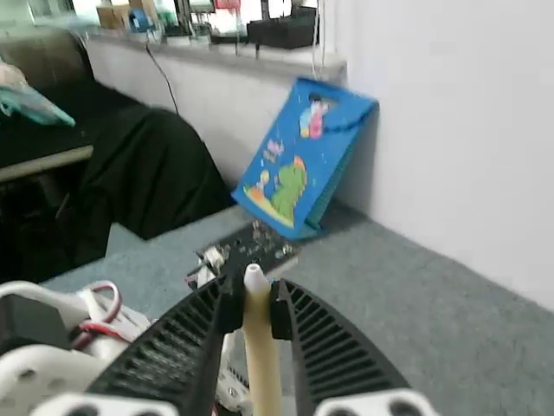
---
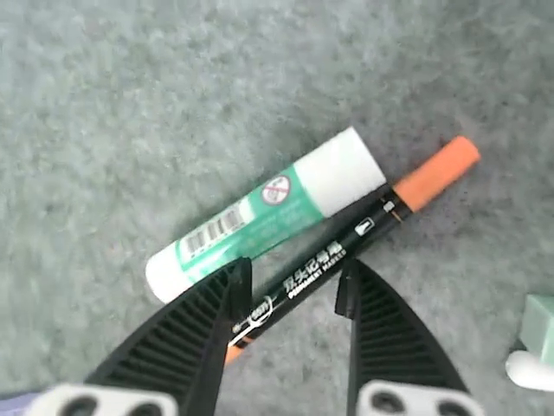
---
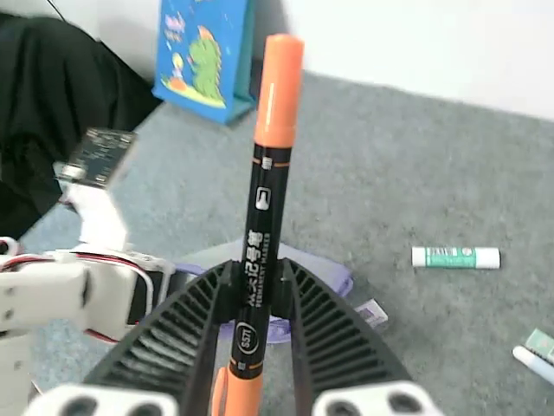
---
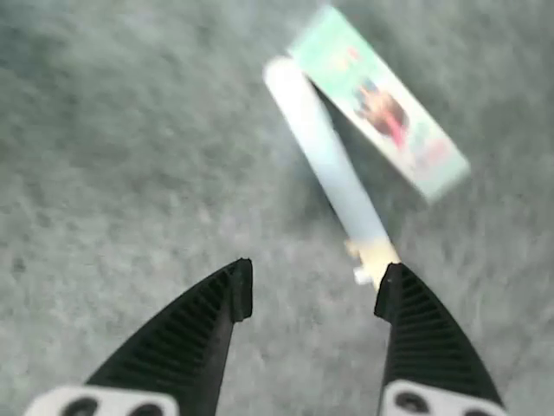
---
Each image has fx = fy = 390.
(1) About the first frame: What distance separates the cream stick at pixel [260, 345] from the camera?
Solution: around 0.136m
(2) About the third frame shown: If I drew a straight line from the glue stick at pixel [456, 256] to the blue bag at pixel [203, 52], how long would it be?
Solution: around 0.503m
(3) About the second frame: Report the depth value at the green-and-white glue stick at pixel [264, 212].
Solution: around 0.123m
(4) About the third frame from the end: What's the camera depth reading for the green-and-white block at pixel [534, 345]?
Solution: around 0.120m
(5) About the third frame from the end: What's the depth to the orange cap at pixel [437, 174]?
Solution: around 0.120m
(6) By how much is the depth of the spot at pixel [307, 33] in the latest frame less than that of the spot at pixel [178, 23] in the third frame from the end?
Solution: 0.023m
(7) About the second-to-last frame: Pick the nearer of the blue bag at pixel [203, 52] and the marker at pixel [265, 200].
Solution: the marker
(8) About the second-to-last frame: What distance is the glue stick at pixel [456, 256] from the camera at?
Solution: around 0.412m
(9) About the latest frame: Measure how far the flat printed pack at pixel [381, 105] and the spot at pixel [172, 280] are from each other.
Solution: around 0.102m
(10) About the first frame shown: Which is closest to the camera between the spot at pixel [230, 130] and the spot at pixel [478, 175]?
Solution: the spot at pixel [478, 175]
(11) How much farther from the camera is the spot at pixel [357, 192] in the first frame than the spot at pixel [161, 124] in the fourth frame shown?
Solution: 0.578m
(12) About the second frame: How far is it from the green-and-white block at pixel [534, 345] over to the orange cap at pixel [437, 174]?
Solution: around 0.061m
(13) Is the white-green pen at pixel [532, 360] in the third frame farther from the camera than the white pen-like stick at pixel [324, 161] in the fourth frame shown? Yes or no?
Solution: yes
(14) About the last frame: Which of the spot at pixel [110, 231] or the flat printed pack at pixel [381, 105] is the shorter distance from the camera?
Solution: the flat printed pack at pixel [381, 105]
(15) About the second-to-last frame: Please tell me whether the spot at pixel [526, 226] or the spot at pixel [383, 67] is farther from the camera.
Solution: the spot at pixel [383, 67]
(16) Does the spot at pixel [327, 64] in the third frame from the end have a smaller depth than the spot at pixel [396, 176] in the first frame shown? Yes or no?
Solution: yes
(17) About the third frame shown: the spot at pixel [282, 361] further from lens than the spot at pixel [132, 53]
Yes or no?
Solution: no
